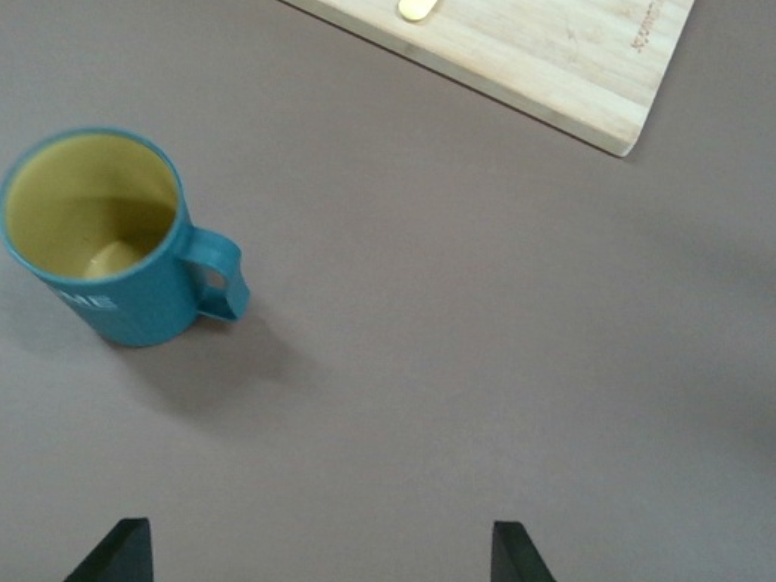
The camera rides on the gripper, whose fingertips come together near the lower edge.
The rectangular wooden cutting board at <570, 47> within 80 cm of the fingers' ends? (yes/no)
Yes

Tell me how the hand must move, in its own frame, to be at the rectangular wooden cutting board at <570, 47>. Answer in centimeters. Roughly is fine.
17 cm to the right, then 25 cm up, then 29 cm forward

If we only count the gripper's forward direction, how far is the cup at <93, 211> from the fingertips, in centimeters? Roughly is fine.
17 cm

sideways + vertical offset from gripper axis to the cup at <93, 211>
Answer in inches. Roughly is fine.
5 in to the left, then 5 in up

